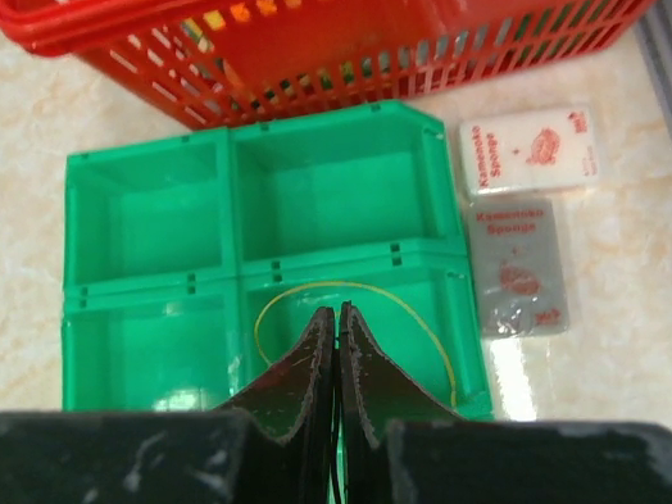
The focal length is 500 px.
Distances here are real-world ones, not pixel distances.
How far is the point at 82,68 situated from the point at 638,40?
0.552 meters

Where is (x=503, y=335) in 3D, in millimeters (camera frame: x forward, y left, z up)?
(392, -132, -66)

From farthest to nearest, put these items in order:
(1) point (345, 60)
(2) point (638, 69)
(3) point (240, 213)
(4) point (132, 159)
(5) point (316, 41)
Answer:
(2) point (638, 69) → (4) point (132, 159) → (3) point (240, 213) → (1) point (345, 60) → (5) point (316, 41)

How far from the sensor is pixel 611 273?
1.360 feet

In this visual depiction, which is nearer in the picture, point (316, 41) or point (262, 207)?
point (316, 41)

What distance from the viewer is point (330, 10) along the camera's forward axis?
30.1 centimetres

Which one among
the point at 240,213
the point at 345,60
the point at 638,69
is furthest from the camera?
the point at 638,69

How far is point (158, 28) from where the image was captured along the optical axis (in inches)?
10.46

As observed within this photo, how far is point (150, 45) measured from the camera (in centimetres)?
29.3

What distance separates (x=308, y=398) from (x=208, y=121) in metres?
0.370

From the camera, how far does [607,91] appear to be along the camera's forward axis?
0.445 metres

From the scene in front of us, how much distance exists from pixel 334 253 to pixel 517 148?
0.185m

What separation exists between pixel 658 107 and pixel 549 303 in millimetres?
214

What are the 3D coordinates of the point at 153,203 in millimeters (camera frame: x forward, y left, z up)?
(482, 174, 46)

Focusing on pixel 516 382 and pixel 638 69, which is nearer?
pixel 516 382

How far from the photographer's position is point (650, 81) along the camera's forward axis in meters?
0.442

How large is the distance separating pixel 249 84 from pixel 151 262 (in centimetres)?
20.0

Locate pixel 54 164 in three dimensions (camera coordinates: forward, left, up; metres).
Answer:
(0.510, 0.284, 0.088)

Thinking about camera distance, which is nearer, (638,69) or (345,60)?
(345,60)

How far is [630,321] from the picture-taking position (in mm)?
405

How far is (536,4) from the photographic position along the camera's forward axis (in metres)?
0.344

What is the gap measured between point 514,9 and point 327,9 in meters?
0.140

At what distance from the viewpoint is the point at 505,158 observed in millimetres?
418
